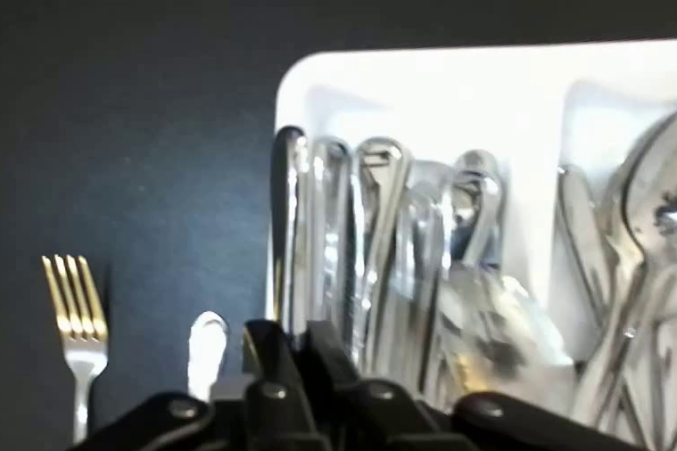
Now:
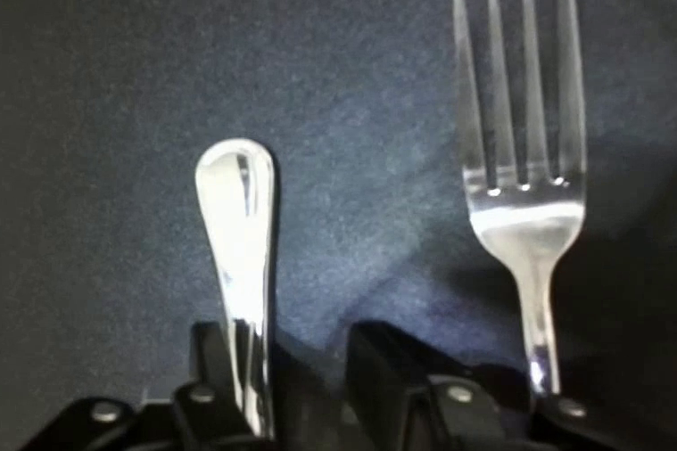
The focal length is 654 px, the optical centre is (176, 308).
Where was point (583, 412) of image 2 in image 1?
on the gripper
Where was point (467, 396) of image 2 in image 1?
on the gripper
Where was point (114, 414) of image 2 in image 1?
on the gripper
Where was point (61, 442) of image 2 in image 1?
on the gripper
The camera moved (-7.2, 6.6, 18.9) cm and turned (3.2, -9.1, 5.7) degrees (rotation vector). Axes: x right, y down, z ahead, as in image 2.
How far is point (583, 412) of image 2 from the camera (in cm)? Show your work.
Match in image 1: it moves with the camera, so can't triangulate
Estimated depth ≈ 11.9 cm
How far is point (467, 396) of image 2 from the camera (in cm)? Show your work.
Match in image 1: it moves with the camera, so can't triangulate
Estimated depth ≈ 12.7 cm
